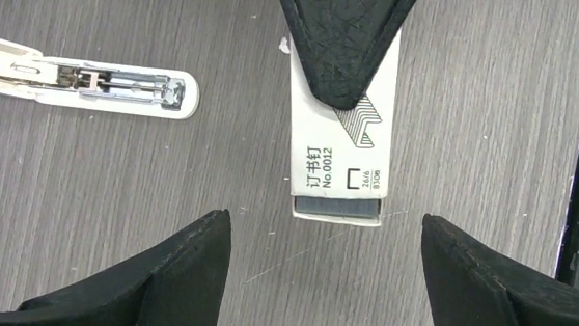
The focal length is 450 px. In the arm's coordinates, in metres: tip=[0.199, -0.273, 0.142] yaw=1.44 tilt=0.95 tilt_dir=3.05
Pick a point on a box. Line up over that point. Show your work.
Box: at (339, 173)
Where the gripper would land: (324, 220)
Gap right in the picture ≈ 0.005 m
Gap up in the picture ≈ 0.015 m
Picture right, in the arm's axes = (cos(yaw), sin(yaw)) = (cos(1.44), sin(1.44)) = (0.130, 0.991)
Picture up, in the arm's axes = (-sin(yaw), cos(yaw)) = (-0.991, 0.130)
Move = gap right × picture right + gap up × picture up = 0.005 × (0.130, 0.991) + 0.015 × (-0.991, 0.130) = (-0.014, 0.007) m
Target = tip + move = (0.199, -0.273) + (-0.014, 0.007) = (0.185, -0.266) m
Length of the move = √((-0.014)² + 0.007²) = 0.016 m
Lined up before moving (within 0.02 m)? 0.016 < 0.02, so yes
